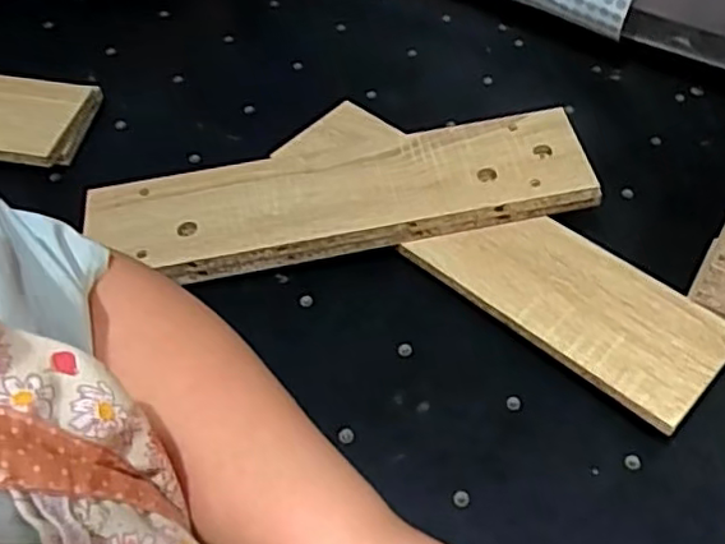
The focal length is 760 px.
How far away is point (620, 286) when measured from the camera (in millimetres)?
524

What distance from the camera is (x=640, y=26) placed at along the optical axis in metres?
0.703

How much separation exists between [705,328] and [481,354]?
14.9 cm

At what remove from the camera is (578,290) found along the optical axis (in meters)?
0.527

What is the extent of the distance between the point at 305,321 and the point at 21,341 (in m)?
0.301

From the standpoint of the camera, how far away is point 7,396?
0.831ft

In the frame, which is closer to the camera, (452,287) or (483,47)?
(452,287)

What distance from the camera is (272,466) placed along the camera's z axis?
0.304m

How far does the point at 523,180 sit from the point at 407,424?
0.204 metres

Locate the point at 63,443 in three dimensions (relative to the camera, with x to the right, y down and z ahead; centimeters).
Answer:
(-10.0, 5.7, 26.1)

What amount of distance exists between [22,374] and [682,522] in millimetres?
378

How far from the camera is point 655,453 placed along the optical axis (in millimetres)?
474

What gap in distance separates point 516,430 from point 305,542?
240mm

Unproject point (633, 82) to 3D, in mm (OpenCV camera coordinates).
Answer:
(267, -186, 733)

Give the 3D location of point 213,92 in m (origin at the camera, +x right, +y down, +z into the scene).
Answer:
(-0.140, -0.170, 0.729)

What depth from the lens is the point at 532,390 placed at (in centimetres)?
50.4

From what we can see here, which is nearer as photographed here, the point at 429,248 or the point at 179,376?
the point at 179,376

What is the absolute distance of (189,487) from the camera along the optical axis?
30.6 cm

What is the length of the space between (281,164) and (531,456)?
294 millimetres

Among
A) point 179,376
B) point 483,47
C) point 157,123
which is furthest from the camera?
point 483,47

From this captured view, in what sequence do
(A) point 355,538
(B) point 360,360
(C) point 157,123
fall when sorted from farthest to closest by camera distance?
(C) point 157,123
(B) point 360,360
(A) point 355,538

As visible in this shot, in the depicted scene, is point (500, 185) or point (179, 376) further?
point (500, 185)

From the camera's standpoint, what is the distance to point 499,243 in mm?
562
